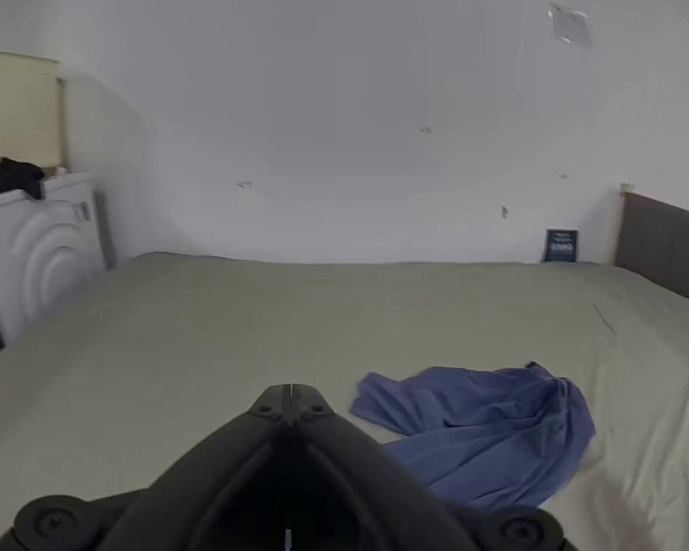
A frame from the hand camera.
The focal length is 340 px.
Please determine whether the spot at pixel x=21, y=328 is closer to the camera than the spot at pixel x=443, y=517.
no
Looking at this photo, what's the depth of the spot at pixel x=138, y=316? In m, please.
0.725
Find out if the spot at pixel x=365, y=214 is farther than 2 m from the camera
no
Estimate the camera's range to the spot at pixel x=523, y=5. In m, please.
0.914
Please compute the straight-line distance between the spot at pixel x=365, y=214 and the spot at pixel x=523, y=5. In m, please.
1.062
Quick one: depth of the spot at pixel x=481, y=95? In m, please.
1.052
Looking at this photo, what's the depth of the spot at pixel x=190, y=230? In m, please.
1.198
